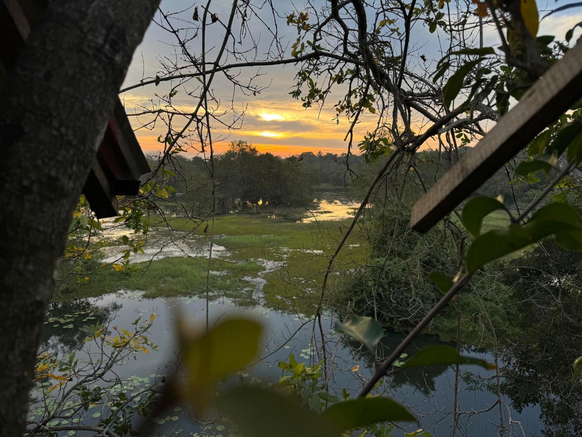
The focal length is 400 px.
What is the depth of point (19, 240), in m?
0.413
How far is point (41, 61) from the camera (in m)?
0.423
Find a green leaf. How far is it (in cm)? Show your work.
Pixel: (442, 358)
Opposite edges: (407, 359), (493, 364)
Apparent span = sqrt((493 - 407)**2 + (364 - 359)**2) = 86 px
Physical span ~ 9.0 cm
Depth = focal length * physical span / apparent span = 400 * 9.0 / 86 = 41.9 cm
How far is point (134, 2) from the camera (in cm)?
44.3
